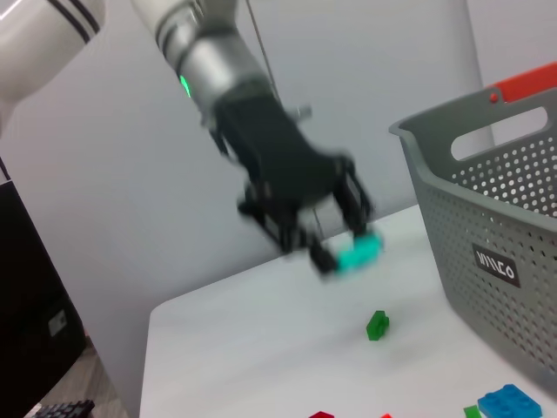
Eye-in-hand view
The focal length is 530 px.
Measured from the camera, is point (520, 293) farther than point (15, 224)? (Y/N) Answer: N.
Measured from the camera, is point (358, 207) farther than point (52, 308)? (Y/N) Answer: N.
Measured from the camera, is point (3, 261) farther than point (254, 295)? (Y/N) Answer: Y.
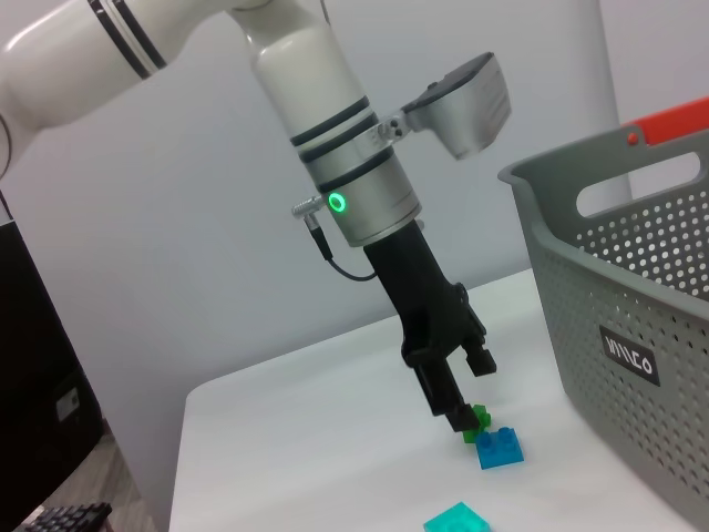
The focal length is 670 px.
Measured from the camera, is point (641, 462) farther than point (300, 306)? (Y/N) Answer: N.
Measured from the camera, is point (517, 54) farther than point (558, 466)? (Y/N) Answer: Y.
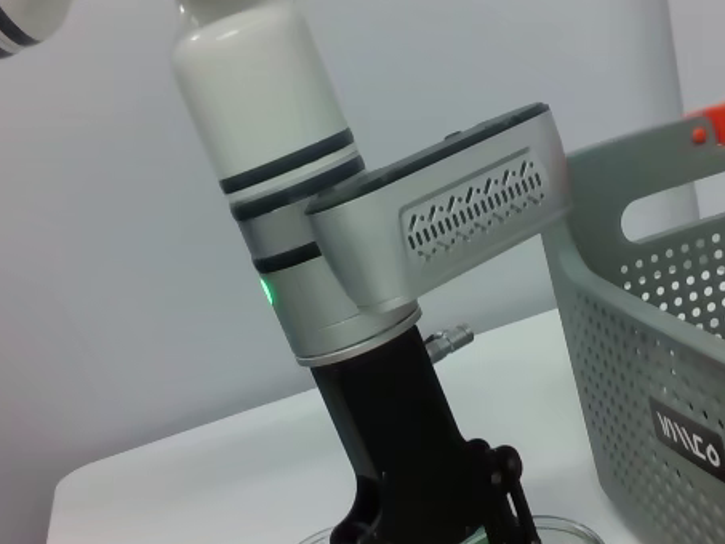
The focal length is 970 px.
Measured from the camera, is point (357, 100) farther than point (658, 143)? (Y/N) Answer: Y.
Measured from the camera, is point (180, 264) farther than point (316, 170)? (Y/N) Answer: Y.
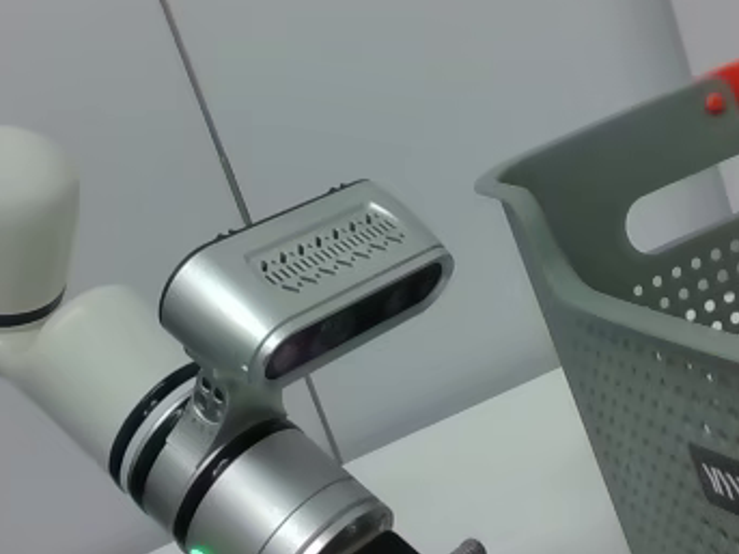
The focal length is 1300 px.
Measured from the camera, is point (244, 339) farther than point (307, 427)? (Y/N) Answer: N.
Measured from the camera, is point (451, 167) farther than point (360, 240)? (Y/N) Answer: Y.
